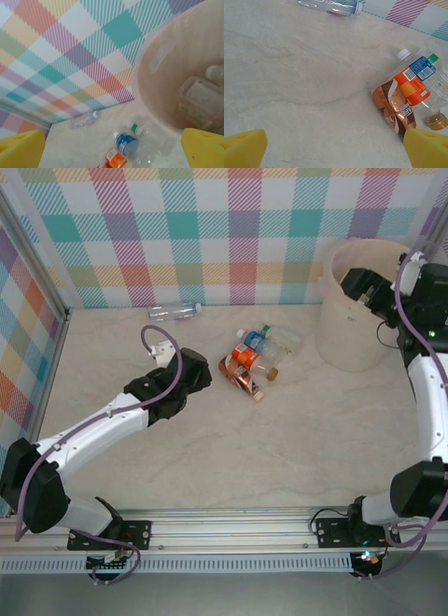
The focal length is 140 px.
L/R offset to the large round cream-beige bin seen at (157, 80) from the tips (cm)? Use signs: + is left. -10.1
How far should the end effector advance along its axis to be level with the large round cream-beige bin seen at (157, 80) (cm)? 20.7
